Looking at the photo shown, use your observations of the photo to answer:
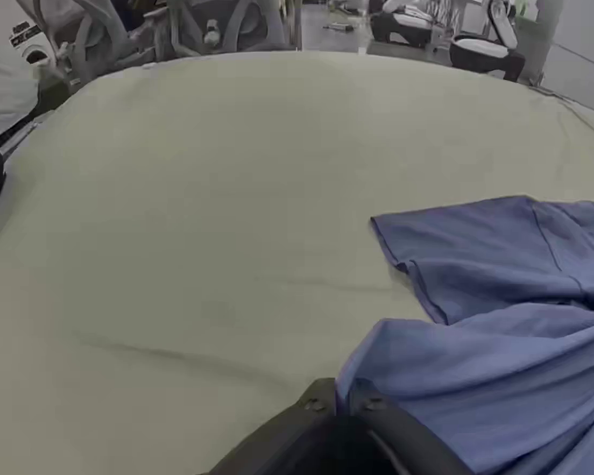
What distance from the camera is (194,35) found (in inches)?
37.61

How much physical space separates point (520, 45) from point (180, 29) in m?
3.413

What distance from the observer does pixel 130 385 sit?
0.655 ft

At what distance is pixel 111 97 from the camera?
0.669 metres

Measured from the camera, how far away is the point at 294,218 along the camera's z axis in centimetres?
31.9

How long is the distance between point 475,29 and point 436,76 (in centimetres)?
299.4

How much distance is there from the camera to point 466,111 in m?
0.523

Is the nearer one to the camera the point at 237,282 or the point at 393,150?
the point at 237,282

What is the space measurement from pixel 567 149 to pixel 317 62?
0.632 meters

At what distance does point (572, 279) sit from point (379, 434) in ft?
0.912

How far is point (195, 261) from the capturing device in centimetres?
28.3

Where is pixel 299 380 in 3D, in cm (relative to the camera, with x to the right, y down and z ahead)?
(0.0, 10.1, 20.3)

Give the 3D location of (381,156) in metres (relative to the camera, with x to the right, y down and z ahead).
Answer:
(0.113, -0.112, 0.398)

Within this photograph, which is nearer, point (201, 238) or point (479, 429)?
point (479, 429)

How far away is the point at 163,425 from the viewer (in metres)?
0.180

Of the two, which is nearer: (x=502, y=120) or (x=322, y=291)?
(x=322, y=291)

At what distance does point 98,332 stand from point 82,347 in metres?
0.022

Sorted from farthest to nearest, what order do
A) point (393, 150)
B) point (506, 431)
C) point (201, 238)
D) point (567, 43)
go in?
point (567, 43) → point (393, 150) → point (201, 238) → point (506, 431)

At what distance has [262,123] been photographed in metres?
0.471

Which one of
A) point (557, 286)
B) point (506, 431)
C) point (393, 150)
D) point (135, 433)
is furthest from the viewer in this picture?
point (393, 150)

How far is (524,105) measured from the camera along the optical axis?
594 mm

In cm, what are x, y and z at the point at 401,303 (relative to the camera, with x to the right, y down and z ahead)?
(8.7, 5.6, 24.3)

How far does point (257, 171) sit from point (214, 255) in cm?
13.9
